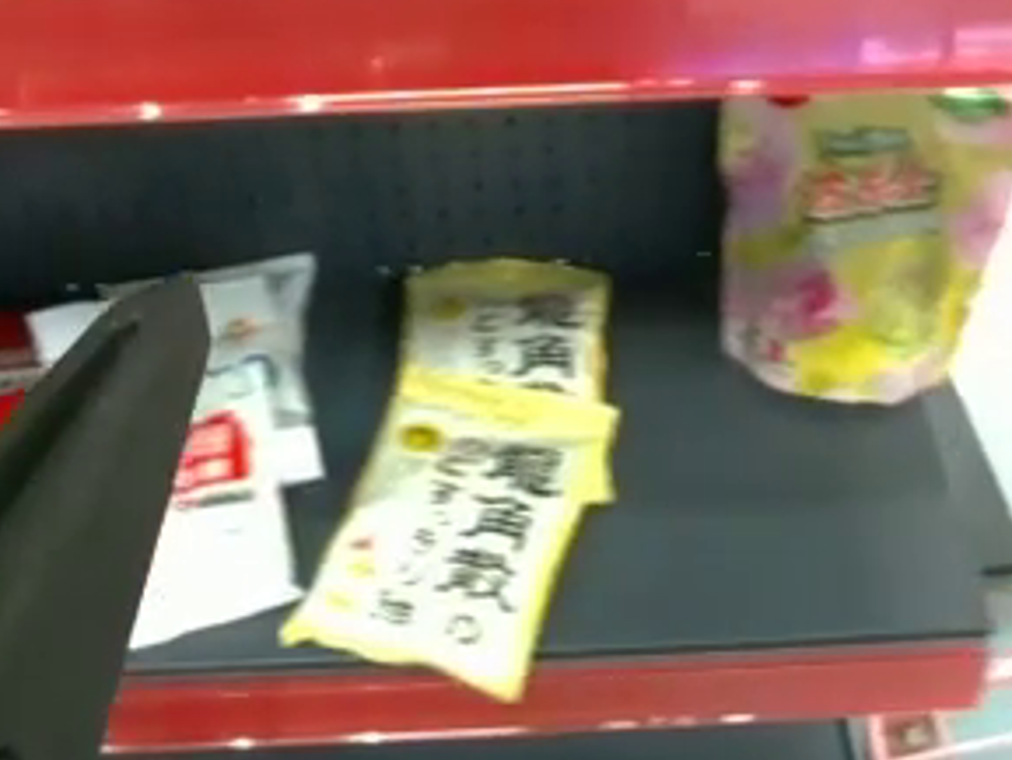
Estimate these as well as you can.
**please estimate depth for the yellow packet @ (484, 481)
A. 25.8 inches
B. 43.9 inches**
A.

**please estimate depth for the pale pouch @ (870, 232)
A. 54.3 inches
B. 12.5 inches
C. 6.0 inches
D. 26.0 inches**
D.

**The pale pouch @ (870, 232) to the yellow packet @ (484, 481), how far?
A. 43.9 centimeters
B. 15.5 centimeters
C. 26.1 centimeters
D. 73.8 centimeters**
C.

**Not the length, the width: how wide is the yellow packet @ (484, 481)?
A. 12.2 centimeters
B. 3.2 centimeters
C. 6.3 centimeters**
A.

